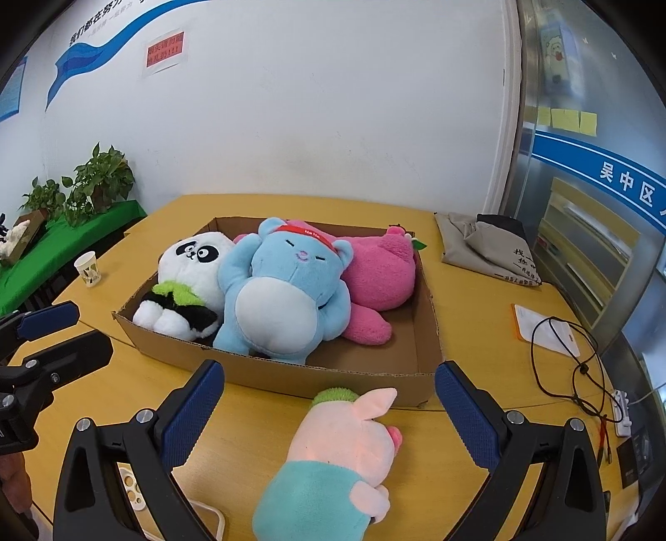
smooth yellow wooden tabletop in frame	Yes.
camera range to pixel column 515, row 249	0.583 metres.
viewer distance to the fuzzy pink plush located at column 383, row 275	0.358 metres.
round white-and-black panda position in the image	column 192, row 271
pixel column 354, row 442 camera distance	0.178 metres.
